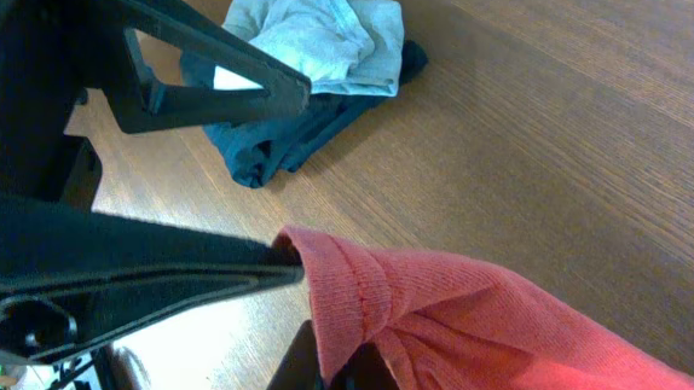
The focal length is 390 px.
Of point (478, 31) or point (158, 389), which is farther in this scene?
point (478, 31)

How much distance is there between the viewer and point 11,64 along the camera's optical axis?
0.094 meters

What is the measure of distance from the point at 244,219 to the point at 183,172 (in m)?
0.133

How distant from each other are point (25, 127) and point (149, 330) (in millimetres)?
401

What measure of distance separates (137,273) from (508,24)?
494mm

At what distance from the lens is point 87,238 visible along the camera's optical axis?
2.93 inches

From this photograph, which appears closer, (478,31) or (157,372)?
(157,372)

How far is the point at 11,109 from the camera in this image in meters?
0.096

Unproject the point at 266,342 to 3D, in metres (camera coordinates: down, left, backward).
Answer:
(0.149, 0.081, -0.392)

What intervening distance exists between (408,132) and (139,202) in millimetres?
371

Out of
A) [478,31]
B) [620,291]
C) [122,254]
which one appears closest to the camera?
[122,254]

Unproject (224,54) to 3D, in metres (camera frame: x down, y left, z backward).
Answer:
(-0.044, 0.038, -0.122)

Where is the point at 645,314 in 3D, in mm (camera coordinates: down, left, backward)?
(93, -231, -310)

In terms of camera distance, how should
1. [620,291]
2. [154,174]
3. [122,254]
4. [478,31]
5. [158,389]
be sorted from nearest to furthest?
[122,254] → [620,291] → [158,389] → [478,31] → [154,174]

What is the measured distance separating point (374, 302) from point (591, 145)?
0.379 m

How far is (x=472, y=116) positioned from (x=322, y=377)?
40.1cm

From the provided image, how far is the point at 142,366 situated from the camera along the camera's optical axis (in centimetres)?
42.2

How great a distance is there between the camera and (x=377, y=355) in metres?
0.074

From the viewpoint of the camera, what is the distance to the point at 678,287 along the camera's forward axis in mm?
311

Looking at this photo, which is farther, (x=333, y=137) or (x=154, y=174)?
(x=154, y=174)

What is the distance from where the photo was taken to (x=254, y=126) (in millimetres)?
430

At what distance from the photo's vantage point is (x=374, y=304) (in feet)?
0.252

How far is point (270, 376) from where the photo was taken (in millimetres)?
377
